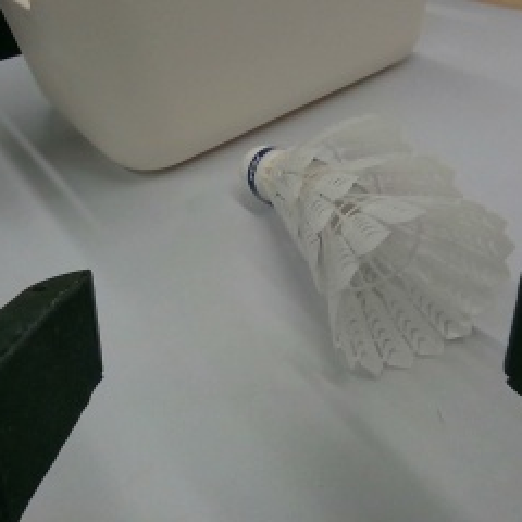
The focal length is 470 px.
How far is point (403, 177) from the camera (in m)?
0.161
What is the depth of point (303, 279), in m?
0.197
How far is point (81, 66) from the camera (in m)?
0.216
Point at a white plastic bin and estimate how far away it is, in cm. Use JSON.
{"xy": [218, 66], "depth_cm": 24.2}
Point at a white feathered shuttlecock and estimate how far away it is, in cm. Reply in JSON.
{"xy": [368, 229], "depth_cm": 13.5}
